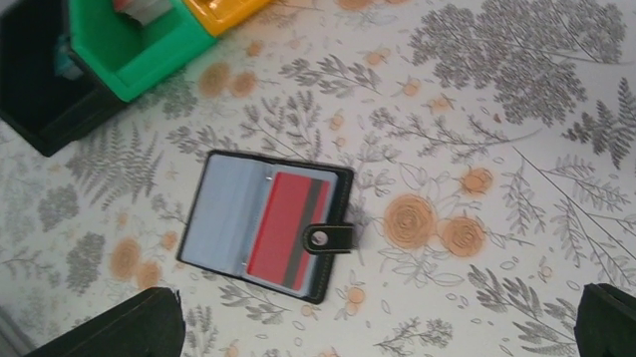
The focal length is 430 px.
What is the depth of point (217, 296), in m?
0.356
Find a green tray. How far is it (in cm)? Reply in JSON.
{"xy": [151, 58], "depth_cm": 41.9}
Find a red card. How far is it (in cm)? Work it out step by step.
Pixel: (280, 258)
Edges: (271, 282), (306, 176)
Span in the image = √((306 − 271)² + (282 − 176)²) = 112 px
Actual span ≈ 8.6 cm
Depth = focal length × actual span ÷ span in the image = 430 × 8.6 ÷ 112 = 33.0 cm
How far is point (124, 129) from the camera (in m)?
0.471
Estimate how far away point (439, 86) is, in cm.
33.1
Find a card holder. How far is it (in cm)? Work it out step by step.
Pixel: (268, 232)
Edges: (254, 283), (292, 160)
Span in the image = √((292 − 254)² + (283 − 160)²) = 129 px
Actual span ≈ 10.3 cm
Depth = focal length × actual span ÷ span in the image = 430 × 10.3 ÷ 129 = 34.3 cm
